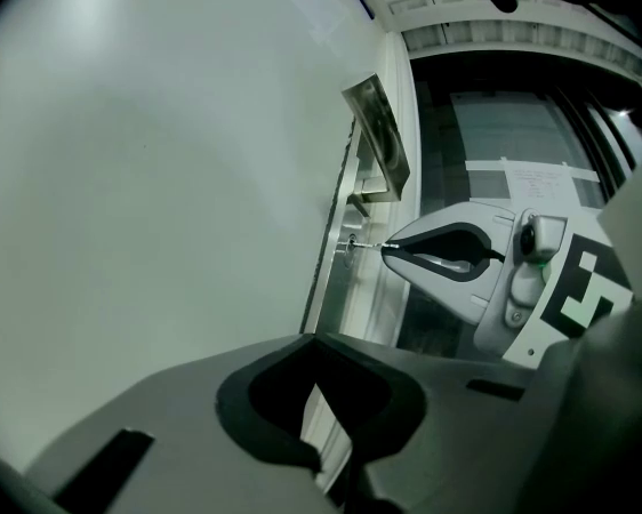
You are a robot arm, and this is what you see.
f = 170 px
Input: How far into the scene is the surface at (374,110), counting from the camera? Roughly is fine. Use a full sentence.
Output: The distance from the camera to the surface at (374,110) comes out to 9 cm.
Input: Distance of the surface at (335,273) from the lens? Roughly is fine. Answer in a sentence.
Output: The surface at (335,273) appears at a camera distance of 17 cm.
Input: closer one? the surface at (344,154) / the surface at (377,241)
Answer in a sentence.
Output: Comparing the surface at (344,154) with the surface at (377,241), the nearer to the camera is the surface at (344,154).
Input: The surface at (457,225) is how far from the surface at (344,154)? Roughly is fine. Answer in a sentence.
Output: The vector from the surface at (344,154) to the surface at (457,225) has a length of 14 cm.
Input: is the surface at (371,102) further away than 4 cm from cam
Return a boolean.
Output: True
